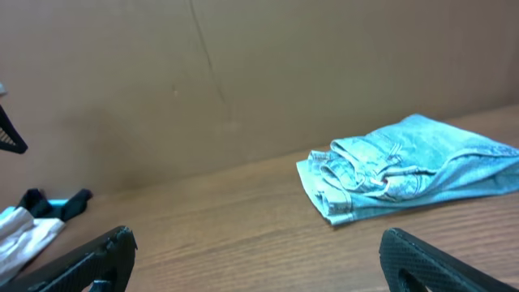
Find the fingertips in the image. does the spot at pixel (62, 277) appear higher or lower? lower
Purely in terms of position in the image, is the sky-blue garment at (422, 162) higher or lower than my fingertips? higher
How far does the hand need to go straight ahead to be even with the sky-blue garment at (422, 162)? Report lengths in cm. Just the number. 29.9
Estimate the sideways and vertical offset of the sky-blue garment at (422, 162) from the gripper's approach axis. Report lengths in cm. right: 26.3 / down: 12.8
